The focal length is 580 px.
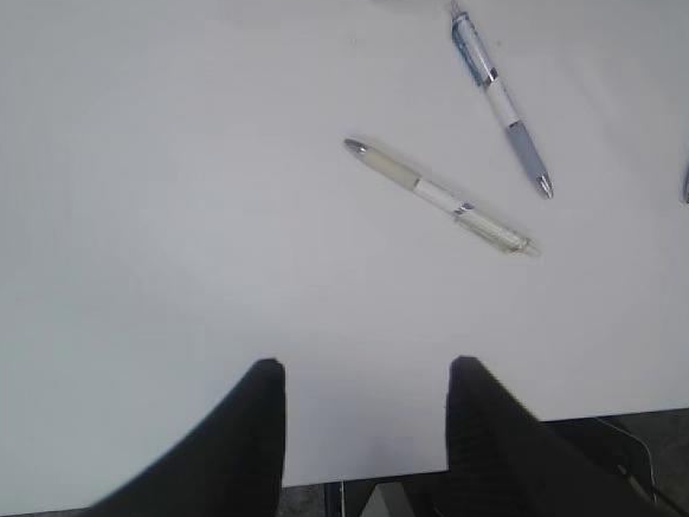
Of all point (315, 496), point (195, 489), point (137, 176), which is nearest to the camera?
point (195, 489)

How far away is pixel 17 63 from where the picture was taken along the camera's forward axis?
37.1 centimetres

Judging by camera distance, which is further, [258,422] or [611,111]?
[611,111]

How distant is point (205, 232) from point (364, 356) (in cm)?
12.8

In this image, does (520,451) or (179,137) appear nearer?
(520,451)

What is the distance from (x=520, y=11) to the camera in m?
0.399

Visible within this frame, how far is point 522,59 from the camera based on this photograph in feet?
1.299

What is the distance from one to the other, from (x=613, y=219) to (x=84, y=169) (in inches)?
13.61

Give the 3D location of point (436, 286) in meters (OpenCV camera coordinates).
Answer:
(0.060, 0.019, 0.379)

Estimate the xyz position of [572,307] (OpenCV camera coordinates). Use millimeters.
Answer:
(151, 32, 385)

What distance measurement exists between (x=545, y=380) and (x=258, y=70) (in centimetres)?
27.5

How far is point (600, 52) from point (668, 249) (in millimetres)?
142

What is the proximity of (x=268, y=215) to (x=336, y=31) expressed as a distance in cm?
13.3

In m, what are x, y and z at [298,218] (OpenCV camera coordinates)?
(-0.029, -0.026, 0.376)

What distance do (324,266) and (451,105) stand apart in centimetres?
13.8

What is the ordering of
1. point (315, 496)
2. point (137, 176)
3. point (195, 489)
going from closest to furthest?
1. point (195, 489)
2. point (137, 176)
3. point (315, 496)

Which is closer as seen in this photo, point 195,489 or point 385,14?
point 195,489

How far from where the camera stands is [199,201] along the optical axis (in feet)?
1.220

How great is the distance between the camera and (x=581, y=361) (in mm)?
382

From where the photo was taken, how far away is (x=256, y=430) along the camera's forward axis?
9.2cm

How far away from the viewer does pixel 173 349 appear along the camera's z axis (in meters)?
0.363

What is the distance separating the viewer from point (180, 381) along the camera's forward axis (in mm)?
362

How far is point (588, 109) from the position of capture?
39.6 centimetres
